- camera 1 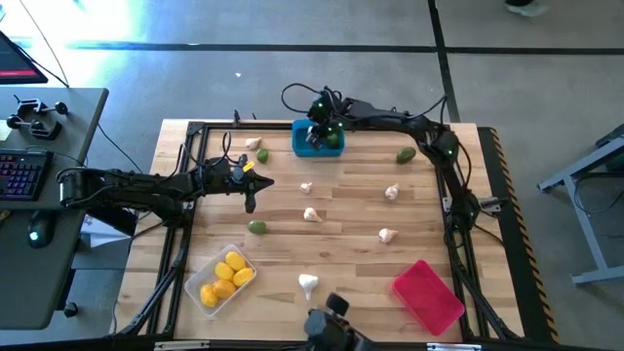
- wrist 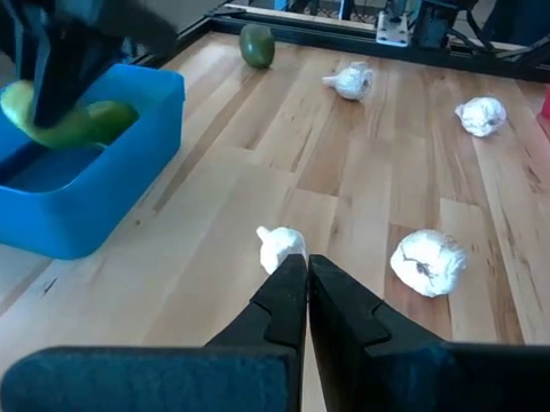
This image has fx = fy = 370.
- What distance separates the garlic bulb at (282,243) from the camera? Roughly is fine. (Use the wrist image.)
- 24 centimetres.
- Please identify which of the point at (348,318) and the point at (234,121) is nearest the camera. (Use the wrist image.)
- The point at (348,318).
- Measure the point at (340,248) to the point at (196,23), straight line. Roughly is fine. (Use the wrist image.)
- 51 centimetres.
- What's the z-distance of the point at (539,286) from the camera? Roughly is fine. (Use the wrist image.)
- 26 centimetres.
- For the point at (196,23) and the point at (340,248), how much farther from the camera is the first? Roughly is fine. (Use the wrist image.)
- 34 centimetres.
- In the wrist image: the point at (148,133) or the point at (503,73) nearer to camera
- The point at (148,133).
